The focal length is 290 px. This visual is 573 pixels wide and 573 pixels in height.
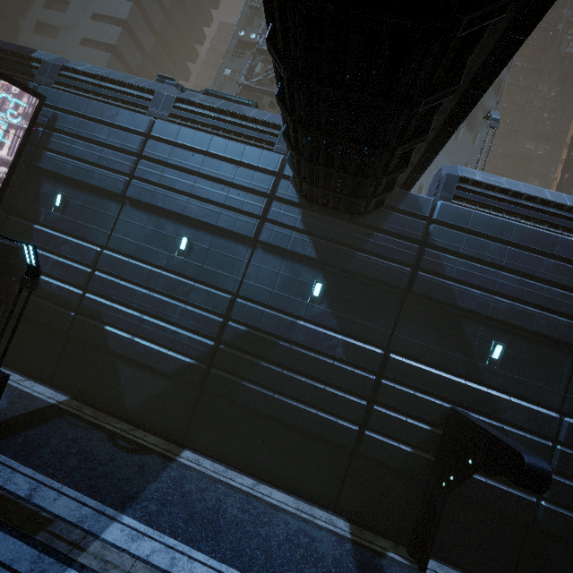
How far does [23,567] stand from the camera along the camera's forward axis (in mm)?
5383

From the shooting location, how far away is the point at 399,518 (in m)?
9.86

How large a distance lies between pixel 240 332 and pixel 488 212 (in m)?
10.5

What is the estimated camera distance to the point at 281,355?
34.8 ft

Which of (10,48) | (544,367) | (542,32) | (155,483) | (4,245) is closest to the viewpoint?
(155,483)

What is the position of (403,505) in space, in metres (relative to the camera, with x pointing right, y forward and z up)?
(4.03, 9.89, -7.56)

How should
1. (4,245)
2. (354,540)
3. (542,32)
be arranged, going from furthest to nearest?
(542,32) → (4,245) → (354,540)

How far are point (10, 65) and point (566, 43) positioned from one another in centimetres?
7882

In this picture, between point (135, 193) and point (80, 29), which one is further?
point (80, 29)

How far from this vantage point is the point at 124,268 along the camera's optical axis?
11578 mm

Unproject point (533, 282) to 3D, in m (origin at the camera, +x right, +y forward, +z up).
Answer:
(8.66, 10.05, 0.14)

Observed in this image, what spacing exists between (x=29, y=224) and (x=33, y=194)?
1428mm

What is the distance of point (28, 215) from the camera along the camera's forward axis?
41.0 ft

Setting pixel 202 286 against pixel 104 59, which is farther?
pixel 104 59

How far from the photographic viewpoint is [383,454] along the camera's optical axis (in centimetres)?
992

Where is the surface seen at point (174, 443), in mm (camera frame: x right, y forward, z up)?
(-4228, 10781, -5913)

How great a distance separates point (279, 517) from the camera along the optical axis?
8977mm

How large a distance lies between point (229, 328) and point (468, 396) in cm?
878

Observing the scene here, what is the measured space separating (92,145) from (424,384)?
53.8ft

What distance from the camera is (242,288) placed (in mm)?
11242

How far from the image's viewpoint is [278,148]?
11836mm

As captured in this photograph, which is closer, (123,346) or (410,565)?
(410,565)

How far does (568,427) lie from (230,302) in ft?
40.3
